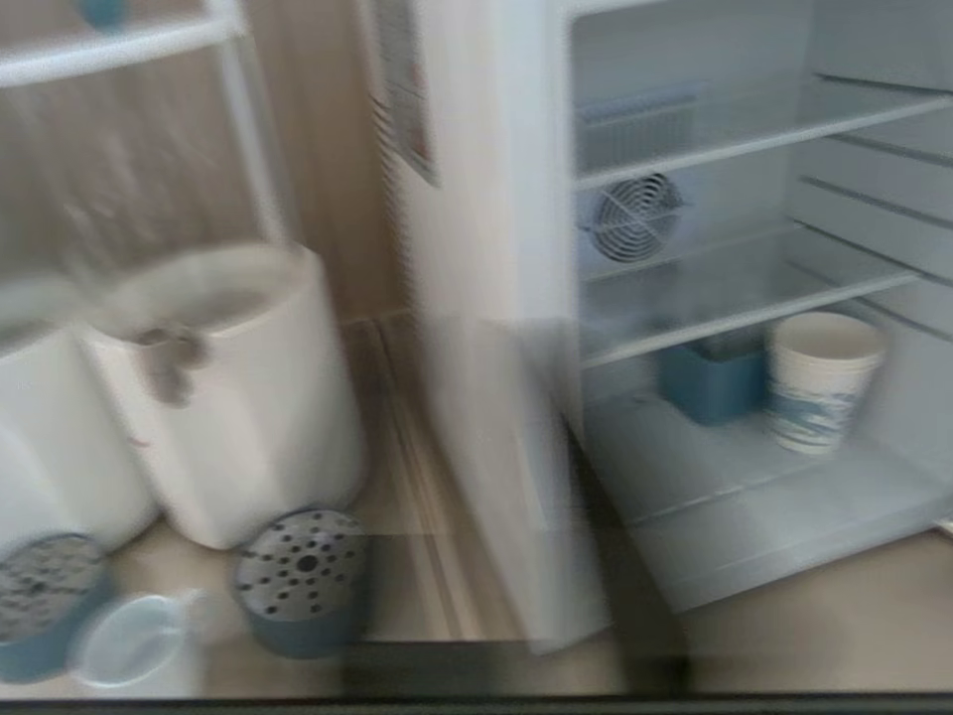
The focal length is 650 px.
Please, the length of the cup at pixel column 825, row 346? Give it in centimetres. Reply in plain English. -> That's around 11.6 cm.
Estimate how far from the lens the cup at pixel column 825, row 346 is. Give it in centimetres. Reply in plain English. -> It's about 50.7 cm away.
